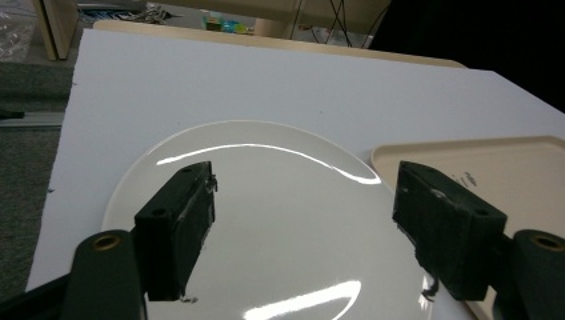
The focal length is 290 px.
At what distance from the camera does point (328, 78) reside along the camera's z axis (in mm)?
401

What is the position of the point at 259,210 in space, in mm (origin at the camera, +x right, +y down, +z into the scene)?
(-16, 35, 202)

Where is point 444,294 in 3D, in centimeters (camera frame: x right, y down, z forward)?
(10.9, 9.0, 19.3)

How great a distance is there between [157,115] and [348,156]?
170 mm

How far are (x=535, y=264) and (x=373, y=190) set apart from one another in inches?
7.58

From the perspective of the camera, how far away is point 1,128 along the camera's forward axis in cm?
91.0

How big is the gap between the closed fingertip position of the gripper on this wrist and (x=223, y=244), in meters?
0.09

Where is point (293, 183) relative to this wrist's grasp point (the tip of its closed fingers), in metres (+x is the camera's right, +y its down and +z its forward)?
(-0.001, 0.011, 0.117)

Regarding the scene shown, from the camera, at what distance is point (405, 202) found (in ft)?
0.30

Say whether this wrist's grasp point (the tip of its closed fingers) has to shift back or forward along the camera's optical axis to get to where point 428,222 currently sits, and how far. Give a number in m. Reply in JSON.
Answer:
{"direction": "back", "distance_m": 0.033}

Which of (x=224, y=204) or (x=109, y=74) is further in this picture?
(x=109, y=74)

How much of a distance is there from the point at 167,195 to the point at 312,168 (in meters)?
0.18

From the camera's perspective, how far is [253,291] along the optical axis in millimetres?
161

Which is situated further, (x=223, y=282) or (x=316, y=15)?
(x=316, y=15)

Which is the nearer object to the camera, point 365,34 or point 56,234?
point 56,234

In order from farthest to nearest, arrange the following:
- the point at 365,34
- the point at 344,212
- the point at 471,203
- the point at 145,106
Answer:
the point at 365,34
the point at 145,106
the point at 344,212
the point at 471,203

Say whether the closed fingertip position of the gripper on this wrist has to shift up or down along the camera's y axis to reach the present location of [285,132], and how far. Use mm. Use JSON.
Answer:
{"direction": "up", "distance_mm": 33}

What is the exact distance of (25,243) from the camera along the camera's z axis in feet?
2.25

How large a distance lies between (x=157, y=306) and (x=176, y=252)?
102 millimetres

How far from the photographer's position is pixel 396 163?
0.29 m

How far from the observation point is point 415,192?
8.7 centimetres

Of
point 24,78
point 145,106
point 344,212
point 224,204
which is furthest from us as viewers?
point 24,78

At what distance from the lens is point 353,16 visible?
1315 millimetres

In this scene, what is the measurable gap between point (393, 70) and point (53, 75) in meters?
1.31

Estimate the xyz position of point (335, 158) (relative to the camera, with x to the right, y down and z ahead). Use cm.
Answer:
(4.8, -0.2, 26.3)

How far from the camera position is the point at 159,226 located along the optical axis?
2.49 inches

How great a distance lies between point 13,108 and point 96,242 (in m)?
1.29
